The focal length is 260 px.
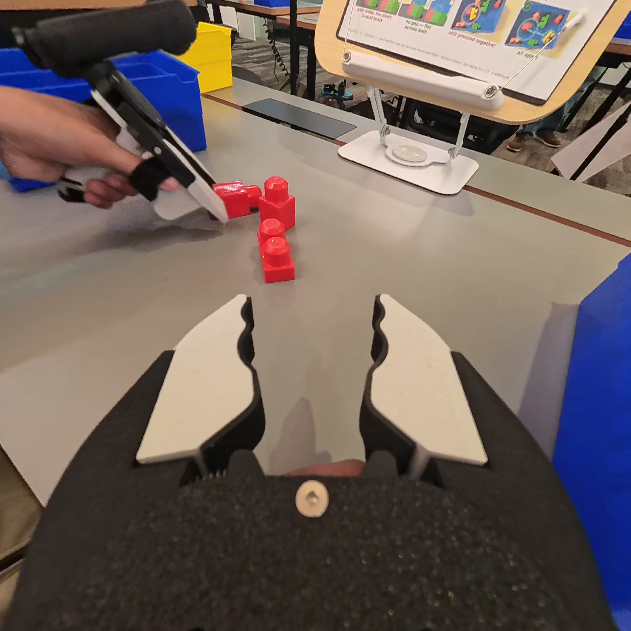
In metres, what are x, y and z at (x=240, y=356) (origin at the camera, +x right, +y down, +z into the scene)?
(-0.025, 0.014, 0.088)

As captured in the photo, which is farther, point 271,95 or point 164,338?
point 271,95

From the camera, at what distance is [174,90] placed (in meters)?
0.376

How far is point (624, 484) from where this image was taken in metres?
0.127

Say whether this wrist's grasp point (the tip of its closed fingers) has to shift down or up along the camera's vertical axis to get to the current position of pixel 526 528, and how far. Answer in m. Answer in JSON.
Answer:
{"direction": "down", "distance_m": 0.049}

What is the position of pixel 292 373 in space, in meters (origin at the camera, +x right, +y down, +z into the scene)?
(-0.019, 0.048, 0.220)

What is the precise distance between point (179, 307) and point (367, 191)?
1.054 ft

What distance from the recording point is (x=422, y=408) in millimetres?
71

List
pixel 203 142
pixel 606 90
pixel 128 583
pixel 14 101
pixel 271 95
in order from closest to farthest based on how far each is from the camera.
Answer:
pixel 128 583 < pixel 14 101 < pixel 203 142 < pixel 271 95 < pixel 606 90

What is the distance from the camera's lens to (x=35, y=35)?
0.196 metres

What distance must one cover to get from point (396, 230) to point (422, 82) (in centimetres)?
17.6

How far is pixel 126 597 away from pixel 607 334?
30.9 centimetres

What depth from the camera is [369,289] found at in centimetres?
28.5

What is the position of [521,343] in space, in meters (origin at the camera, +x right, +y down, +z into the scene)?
(0.197, 0.027, 0.254)

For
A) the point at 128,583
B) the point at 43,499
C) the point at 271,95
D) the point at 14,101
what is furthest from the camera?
the point at 271,95

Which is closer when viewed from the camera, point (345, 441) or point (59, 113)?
point (345, 441)

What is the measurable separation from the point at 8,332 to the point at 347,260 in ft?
1.053

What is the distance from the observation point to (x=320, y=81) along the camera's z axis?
334.4 cm

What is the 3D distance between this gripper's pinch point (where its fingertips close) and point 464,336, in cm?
18.4

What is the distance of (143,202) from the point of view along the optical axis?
353 millimetres

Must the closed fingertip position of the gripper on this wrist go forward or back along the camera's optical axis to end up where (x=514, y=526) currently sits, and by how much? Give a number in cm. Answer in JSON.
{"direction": "back", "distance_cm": 9.4}

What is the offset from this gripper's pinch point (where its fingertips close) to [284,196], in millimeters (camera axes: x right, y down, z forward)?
(-36, -129, 162)

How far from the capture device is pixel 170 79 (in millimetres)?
364

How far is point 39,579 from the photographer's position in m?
0.043

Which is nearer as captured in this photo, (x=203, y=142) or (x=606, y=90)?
(x=203, y=142)

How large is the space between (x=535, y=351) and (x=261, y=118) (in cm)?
64.2

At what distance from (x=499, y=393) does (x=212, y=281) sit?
0.285 metres
